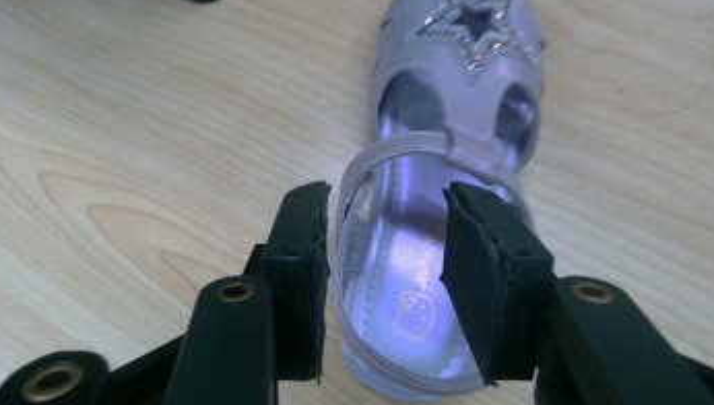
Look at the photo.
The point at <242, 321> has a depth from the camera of 6.4 cm.
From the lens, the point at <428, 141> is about 13.1 cm away.
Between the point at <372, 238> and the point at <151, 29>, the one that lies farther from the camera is the point at <151, 29>.
